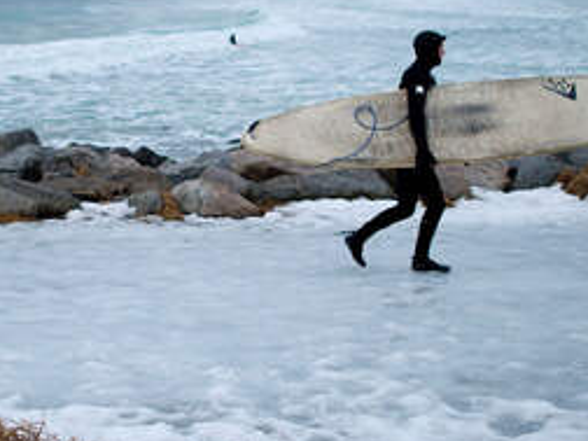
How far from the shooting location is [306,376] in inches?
211

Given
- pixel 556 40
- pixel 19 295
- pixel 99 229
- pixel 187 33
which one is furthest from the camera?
pixel 187 33

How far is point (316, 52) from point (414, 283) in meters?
28.7

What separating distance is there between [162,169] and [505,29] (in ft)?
115

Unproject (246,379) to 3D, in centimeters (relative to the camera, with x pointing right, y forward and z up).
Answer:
(-33, 532, -104)

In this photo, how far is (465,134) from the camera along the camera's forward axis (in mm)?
8122

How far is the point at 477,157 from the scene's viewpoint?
26.1 feet

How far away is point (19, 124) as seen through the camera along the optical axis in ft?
69.1

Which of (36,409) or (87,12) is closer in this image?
(36,409)

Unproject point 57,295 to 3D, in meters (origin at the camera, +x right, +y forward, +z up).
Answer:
(-2.22, 7.27, -0.69)

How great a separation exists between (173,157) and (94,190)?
5.16 metres

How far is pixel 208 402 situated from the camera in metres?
4.94

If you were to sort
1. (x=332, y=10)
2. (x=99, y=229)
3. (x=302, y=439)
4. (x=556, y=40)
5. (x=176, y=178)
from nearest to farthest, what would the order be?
(x=302, y=439) → (x=99, y=229) → (x=176, y=178) → (x=556, y=40) → (x=332, y=10)

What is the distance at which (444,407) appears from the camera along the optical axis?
4903mm

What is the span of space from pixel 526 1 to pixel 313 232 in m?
67.5

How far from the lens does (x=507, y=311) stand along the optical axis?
6.65 meters

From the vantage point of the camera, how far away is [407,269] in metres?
8.00

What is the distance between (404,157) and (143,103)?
17.1 m

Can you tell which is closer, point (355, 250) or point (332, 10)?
point (355, 250)

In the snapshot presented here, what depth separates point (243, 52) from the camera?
35.1 m

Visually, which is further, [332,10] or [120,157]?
[332,10]

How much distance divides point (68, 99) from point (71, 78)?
4.79 metres

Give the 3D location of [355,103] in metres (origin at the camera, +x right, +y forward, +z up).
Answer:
(0.65, 8.16, 1.24)
